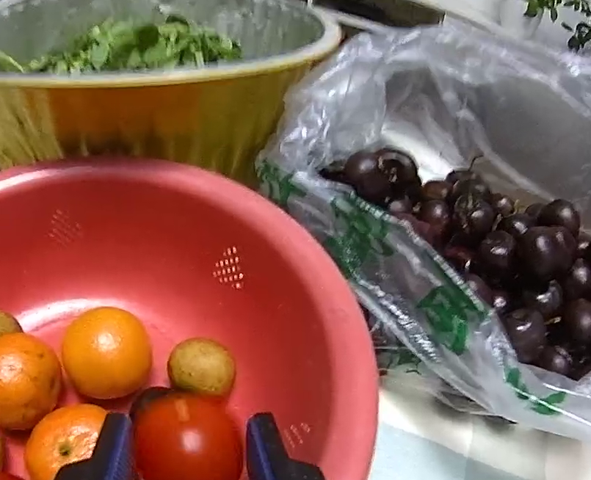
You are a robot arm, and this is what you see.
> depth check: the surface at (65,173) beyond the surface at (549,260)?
No.
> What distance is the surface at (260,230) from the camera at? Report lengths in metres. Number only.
0.176
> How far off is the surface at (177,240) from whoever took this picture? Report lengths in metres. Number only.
0.192
